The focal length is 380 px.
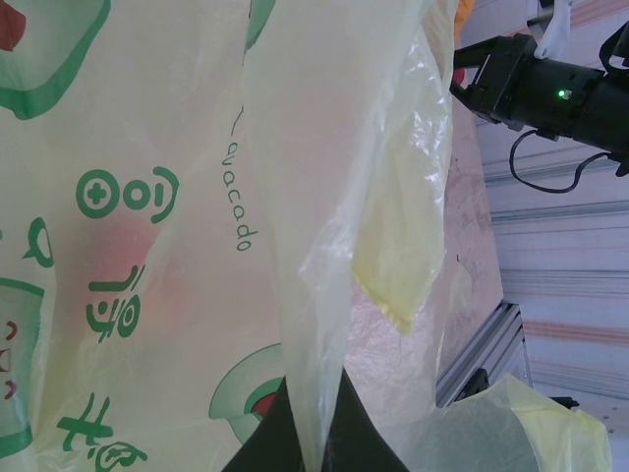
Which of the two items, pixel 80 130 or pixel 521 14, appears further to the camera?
pixel 521 14

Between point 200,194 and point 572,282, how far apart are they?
678 mm

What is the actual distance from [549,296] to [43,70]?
0.794 meters

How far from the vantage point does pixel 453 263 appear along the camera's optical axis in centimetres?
55.4

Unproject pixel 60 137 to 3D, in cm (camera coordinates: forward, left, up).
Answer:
(21.3, 14.0, 5.4)

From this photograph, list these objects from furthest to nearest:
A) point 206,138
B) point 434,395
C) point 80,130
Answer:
point 434,395 > point 206,138 > point 80,130

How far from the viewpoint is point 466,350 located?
1.882 ft

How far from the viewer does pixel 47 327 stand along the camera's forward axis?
20.3 cm

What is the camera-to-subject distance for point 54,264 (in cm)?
20.9

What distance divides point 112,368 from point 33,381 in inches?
1.55

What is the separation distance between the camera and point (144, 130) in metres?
0.248

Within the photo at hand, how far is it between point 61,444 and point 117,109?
0.195 m

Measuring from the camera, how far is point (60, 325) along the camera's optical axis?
0.689 ft

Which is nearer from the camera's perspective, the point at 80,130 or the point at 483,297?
the point at 80,130

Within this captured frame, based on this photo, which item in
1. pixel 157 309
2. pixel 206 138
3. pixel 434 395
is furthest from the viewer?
pixel 434 395

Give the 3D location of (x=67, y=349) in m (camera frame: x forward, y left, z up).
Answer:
(0.212, 0.136, -0.065)

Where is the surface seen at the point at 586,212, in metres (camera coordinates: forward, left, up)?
(0.624, -0.454, 0.034)

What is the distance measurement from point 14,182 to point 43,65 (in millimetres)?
66

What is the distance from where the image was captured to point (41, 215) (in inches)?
8.03

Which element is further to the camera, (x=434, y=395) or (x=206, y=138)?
(x=434, y=395)

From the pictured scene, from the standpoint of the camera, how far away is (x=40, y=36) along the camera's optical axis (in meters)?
0.202

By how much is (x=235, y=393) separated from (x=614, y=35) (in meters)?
0.396

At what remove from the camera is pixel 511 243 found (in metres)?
0.715
